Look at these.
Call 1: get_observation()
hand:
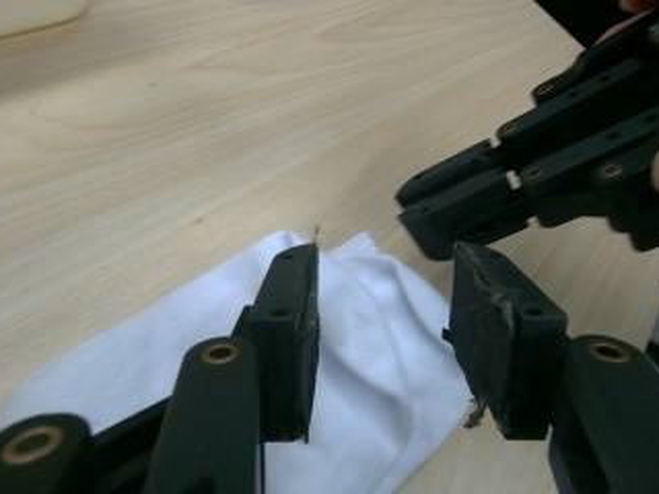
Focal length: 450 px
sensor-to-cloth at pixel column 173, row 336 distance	13.9 cm.
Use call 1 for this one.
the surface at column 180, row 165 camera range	18.8 cm.
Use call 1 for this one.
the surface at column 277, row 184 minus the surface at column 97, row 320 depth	5.4 cm.
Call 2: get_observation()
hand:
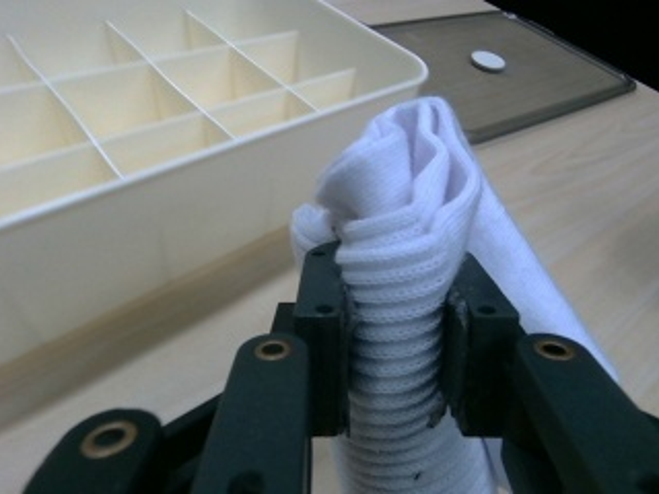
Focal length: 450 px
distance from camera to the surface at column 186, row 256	20.8 cm.
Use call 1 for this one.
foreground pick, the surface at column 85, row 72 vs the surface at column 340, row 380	The surface at column 340, row 380.
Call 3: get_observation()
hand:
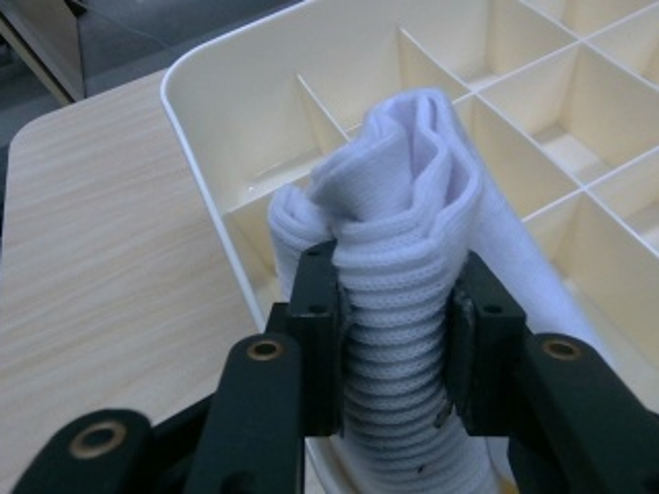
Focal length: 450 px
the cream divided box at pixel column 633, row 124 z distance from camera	18.8 cm.
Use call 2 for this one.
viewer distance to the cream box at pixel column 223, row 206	20.1 cm.
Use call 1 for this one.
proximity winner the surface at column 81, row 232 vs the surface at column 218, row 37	The surface at column 81, row 232.
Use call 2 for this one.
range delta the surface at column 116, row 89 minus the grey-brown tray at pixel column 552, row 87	-15.9 cm.
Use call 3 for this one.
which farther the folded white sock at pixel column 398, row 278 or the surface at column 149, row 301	The surface at column 149, row 301.
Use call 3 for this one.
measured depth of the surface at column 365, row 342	8.7 cm.
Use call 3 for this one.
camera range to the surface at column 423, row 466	9.2 cm.
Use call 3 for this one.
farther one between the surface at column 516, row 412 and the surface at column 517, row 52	The surface at column 517, row 52.
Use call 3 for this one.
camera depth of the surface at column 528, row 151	17.2 cm.
